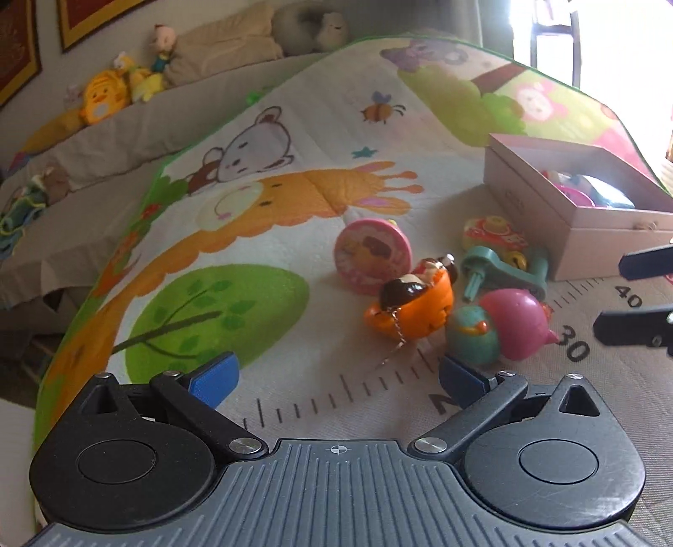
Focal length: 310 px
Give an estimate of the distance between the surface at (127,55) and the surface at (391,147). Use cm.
143.2 cm

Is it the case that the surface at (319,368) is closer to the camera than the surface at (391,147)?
Yes

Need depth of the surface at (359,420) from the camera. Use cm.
15.4 cm

